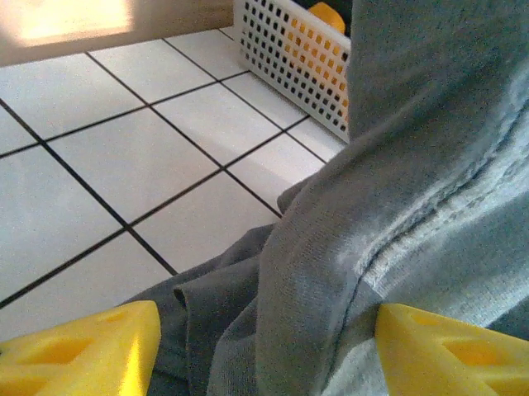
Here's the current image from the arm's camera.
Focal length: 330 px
[request] Gripper-to-orange-yellow t-shirt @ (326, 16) alignment offset, please.
[reply] Move 2.2 in right and 3.6 in up to align with the orange-yellow t-shirt.
[request] tool tip to the white slatted basket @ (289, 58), distance please
[reply] Roughly 12.5 in.
[request] Which side of the fingers is the shirt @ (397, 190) on, and how far over?
[reply] Probably 1.1 in right.
[request] Give me the range from the camera to the orange-yellow t-shirt.
[reply] Roughly 12.0 in from the viewpoint.
